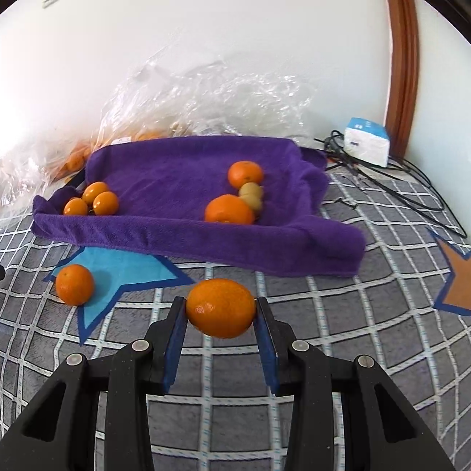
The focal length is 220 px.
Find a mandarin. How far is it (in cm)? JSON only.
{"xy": [220, 308], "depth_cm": 10.3}
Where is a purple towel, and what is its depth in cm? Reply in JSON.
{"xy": [164, 182], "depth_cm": 29.0}
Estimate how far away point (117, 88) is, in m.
0.33
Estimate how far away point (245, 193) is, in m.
0.23
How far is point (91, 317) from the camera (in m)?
0.16
